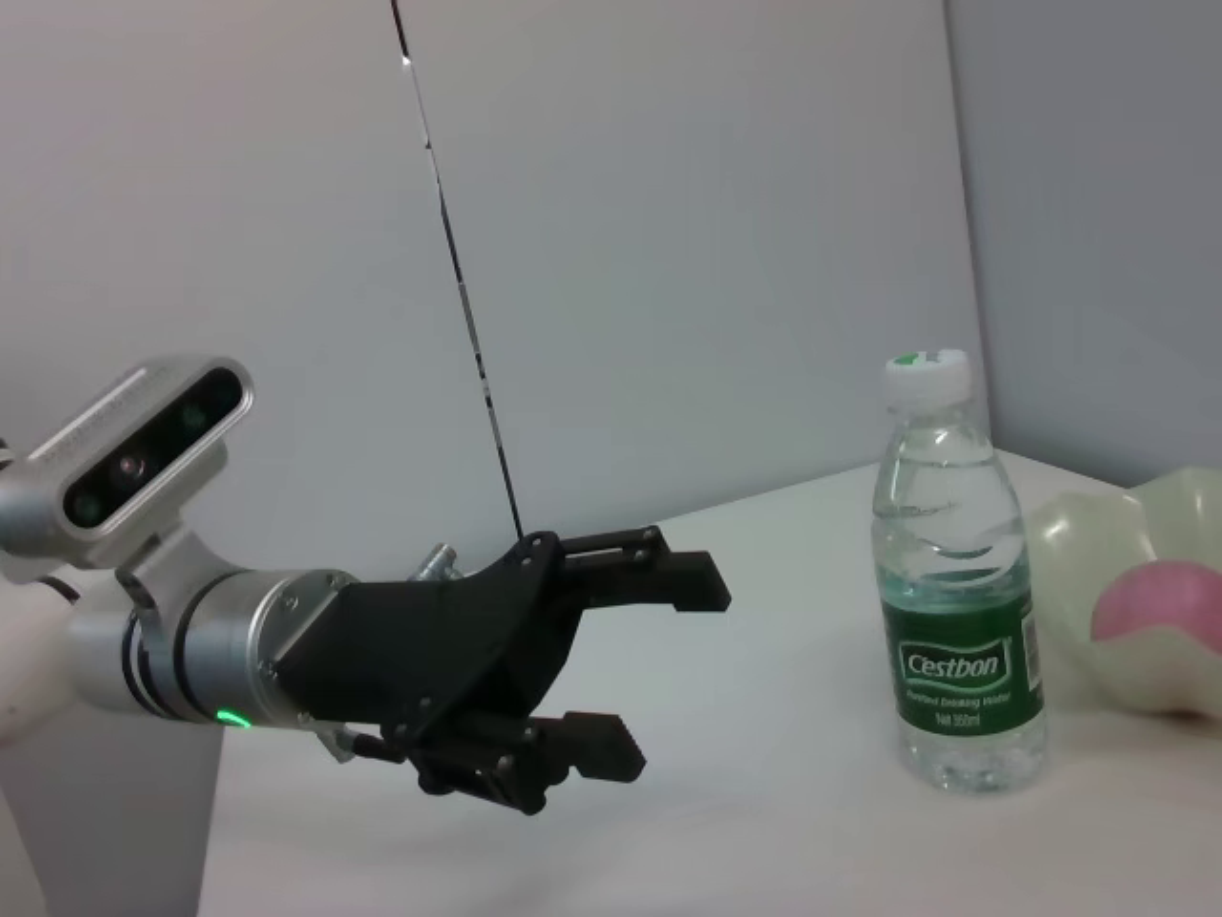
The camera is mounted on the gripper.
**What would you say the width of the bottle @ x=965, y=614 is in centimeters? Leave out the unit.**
5.8

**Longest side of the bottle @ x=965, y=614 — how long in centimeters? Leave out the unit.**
17.9

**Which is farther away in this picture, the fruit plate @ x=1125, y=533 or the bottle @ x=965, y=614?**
fruit plate

